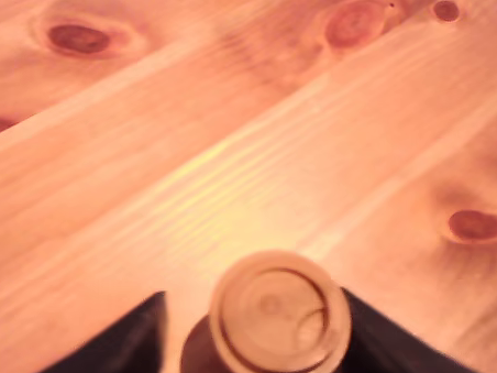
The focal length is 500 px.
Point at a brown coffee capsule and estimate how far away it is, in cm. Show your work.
Location: (280, 322)
Opposite edges: (218, 352), (341, 290)
Span in the image = √((341 - 218)² + (352 - 290)²) = 138 px
Physical span ≈ 3.0 cm
Depth = focal length · physical span / span in the image = 500 · 3.0 / 138 = 10.9 cm
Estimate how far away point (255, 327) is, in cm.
10.4
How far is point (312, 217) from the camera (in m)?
0.154
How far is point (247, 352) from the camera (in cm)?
10.1
